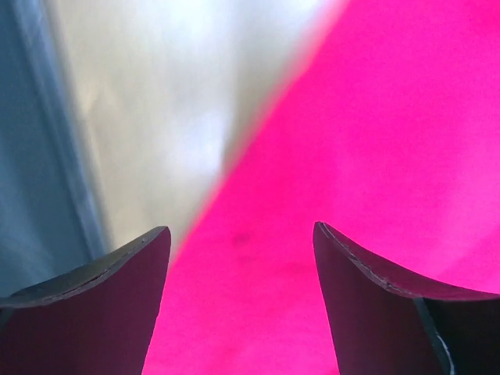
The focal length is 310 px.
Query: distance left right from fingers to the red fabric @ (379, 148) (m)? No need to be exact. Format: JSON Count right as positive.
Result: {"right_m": 0.09}
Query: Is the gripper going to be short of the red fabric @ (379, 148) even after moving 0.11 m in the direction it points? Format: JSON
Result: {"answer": false}
